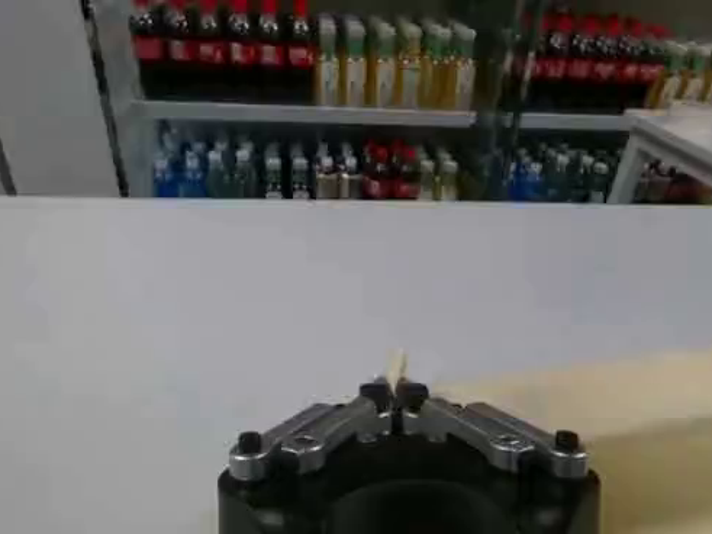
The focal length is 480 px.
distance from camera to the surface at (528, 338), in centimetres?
37.7 centimetres
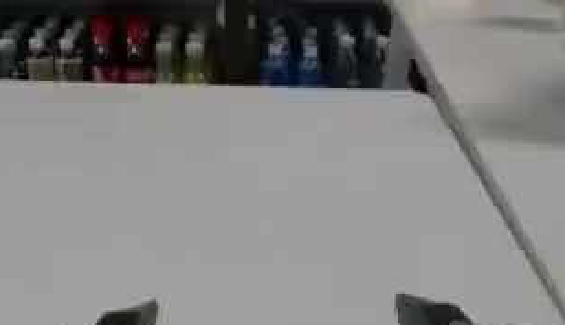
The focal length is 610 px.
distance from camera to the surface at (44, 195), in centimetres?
43.5 centimetres
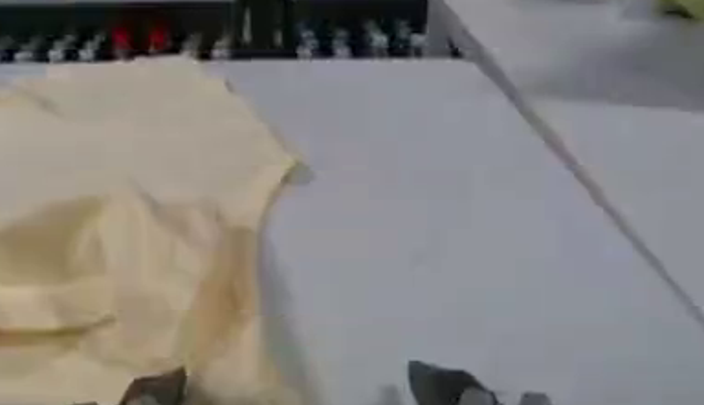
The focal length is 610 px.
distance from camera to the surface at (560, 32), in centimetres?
71.3 centimetres
